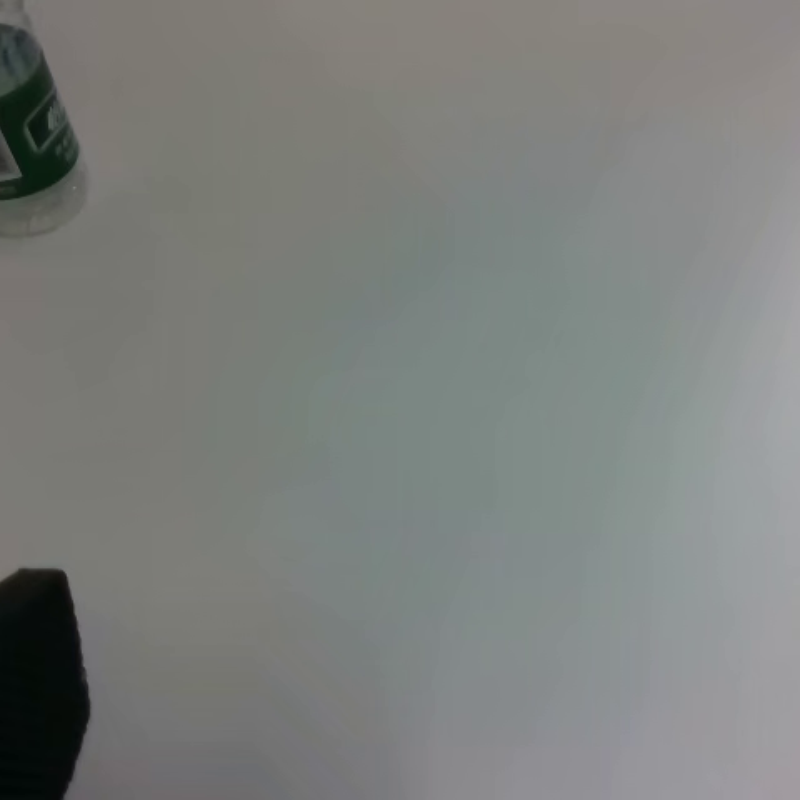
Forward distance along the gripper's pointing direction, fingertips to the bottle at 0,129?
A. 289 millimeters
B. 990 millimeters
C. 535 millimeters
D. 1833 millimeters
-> A. 289 millimeters
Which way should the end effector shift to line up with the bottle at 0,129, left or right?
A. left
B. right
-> A. left
